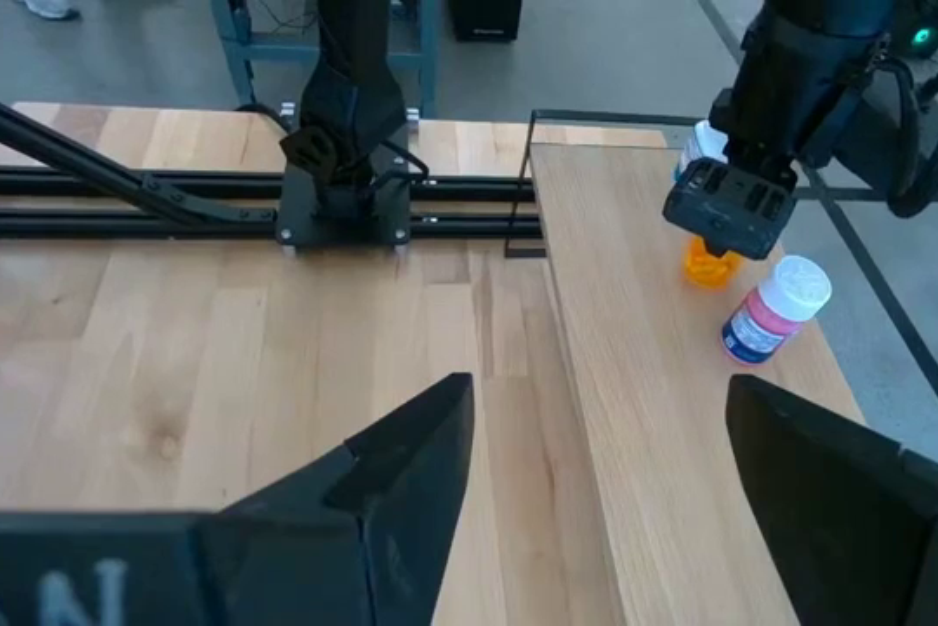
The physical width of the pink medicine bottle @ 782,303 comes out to 3.7cm.
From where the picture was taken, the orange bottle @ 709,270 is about 40.3cm away.
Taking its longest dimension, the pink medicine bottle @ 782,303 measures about 8.0cm.
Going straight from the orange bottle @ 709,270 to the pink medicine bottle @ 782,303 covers 7.4cm.
